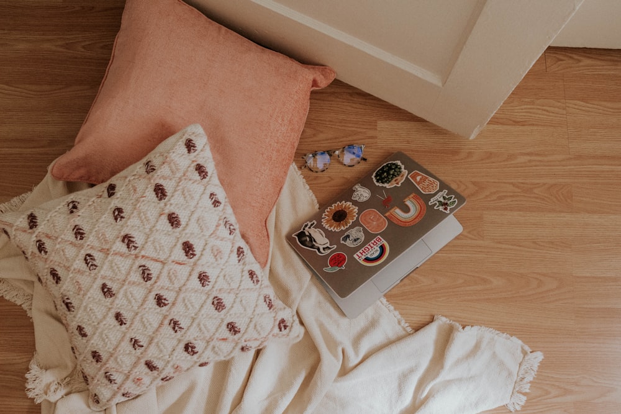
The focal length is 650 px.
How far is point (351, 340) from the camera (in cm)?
124.4
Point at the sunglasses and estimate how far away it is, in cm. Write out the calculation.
Position in the image: (325, 156)
Endpoints: (303, 166), (364, 150)
Span in the image = √((364 − 303)² + (166 − 150)²) = 63 px
True span ≈ 12.7 cm
Distance from the camera = focal length × true span ÷ span in the image = 650 × 12.7 ÷ 63 = 131.0 cm
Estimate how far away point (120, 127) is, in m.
1.14
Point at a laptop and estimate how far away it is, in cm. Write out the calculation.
Position in the image: (377, 231)
Endpoints: (317, 276), (444, 183)
Span in the image = √((444 − 317)² + (276 − 183)²) = 157 px
True span ≈ 30.7 cm
Distance from the camera = focal length × true span ÷ span in the image = 650 × 30.7 ÷ 157 = 127.1 cm
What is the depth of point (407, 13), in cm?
109.0
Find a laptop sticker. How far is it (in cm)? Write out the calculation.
Position in the image: (313, 239)
Endpoints: (300, 229), (331, 251)
Span in the image = √((331 − 300)² + (251 − 229)²) = 38 px
True span ≈ 7.3 cm
Distance from the camera = focal length × true span ÷ span in the image = 650 × 7.3 ÷ 38 = 124.9 cm
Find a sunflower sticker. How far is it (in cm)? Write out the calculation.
Position in the image: (339, 216)
Endpoints: (322, 224), (357, 207)
Span in the image = √((357 − 322)² + (224 − 207)²) = 39 px
True span ≈ 7.6 cm
Distance from the camera = focal length × true span ÷ span in the image = 650 × 7.6 ÷ 39 = 126.7 cm
